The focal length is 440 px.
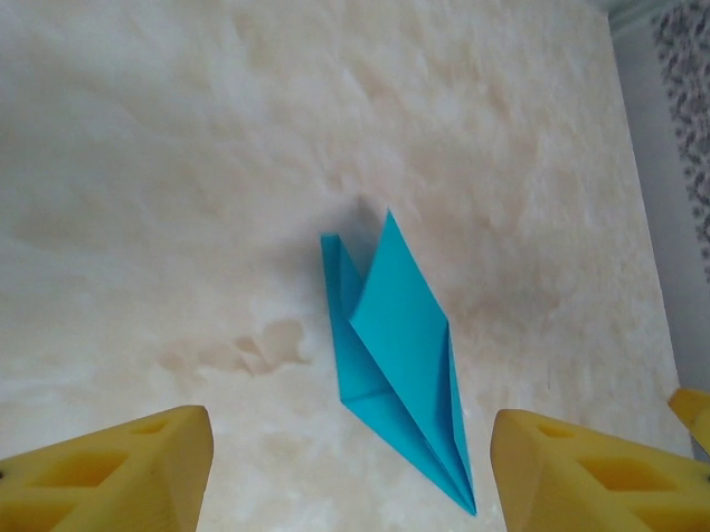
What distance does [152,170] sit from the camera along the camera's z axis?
0.679ft

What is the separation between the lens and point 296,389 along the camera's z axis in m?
0.23

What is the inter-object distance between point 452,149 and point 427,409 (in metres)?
0.21

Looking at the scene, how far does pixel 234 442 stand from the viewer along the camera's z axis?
20.8cm

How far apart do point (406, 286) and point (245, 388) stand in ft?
0.35

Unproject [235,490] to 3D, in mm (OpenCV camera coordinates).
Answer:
(-56, 106, 204)

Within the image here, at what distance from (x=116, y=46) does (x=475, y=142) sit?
0.28 m

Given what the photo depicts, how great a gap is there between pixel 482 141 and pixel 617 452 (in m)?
0.35

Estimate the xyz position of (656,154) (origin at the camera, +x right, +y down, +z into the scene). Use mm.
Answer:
(448, -165, 653)

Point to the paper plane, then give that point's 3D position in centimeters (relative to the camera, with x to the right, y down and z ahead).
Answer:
(395, 350), at (2.1, 4.5, 23.3)

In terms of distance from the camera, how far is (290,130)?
261 mm

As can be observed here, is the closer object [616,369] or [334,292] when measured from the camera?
[334,292]

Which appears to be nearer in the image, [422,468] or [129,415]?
[129,415]

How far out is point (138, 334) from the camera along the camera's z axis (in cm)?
19.1

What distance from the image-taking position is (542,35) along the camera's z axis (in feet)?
1.66

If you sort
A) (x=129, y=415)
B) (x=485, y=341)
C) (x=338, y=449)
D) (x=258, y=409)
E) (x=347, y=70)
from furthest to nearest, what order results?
(x=485, y=341) → (x=347, y=70) → (x=338, y=449) → (x=258, y=409) → (x=129, y=415)

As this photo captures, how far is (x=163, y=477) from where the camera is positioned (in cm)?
7.2

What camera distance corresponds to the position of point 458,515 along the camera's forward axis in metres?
0.29
